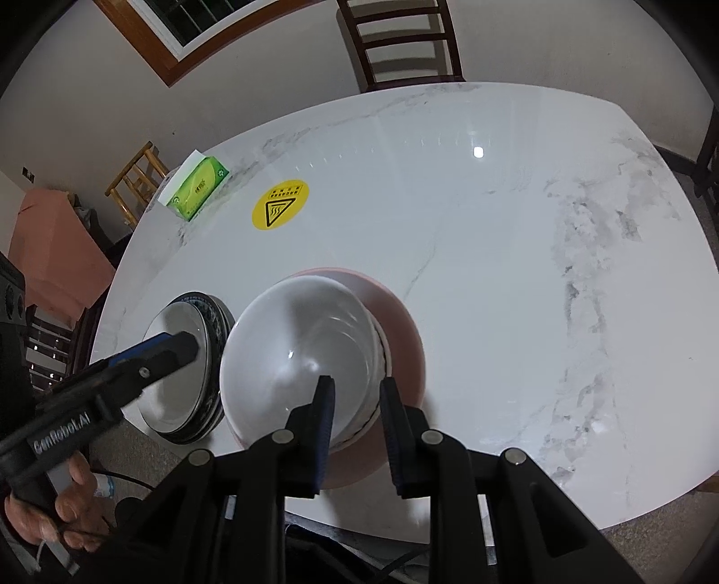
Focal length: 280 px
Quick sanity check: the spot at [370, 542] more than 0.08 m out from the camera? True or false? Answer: true
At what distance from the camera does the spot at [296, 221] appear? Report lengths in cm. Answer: about 34.8 cm
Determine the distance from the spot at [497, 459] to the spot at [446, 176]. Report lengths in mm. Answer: about 320 mm
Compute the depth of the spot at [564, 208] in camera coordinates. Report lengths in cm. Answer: about 23.2 cm
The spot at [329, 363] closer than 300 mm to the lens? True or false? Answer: true
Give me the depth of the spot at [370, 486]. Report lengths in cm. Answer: about 20.3 cm
